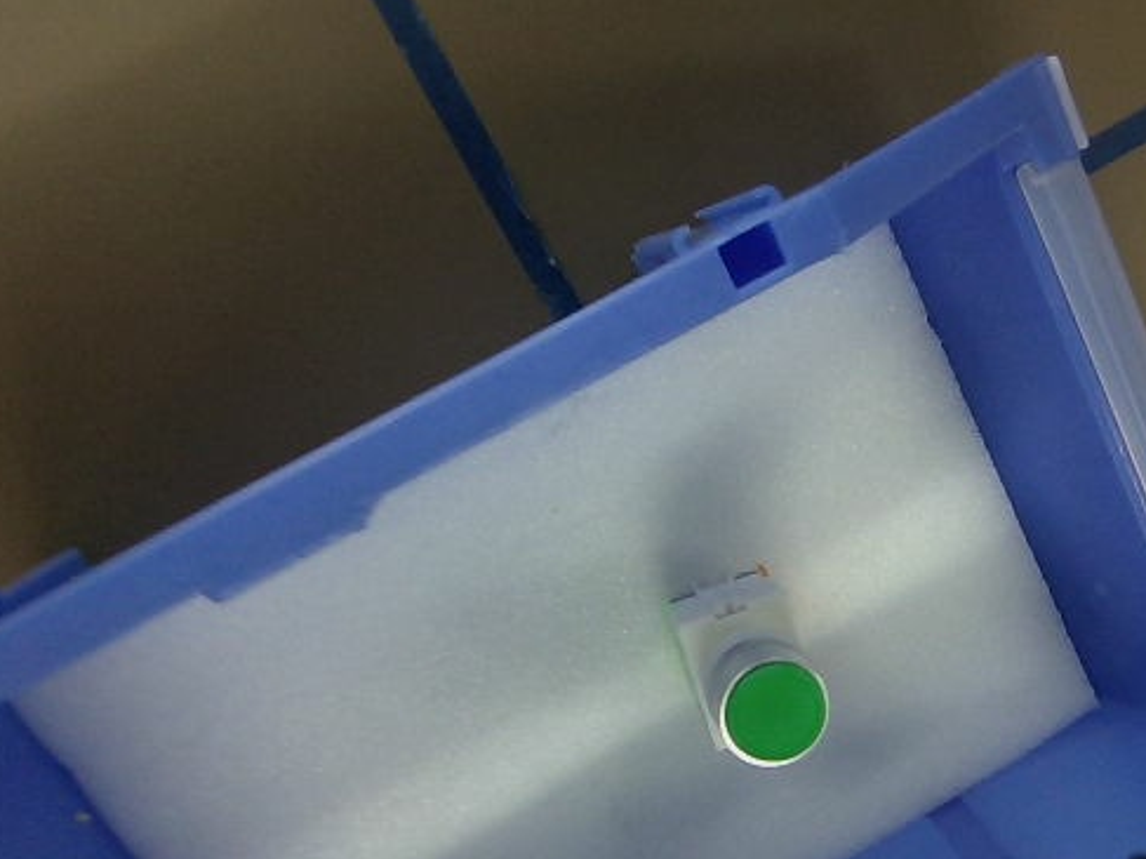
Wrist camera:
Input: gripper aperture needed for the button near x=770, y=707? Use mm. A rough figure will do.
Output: 30 mm
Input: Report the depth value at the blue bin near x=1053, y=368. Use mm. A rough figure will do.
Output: 285 mm
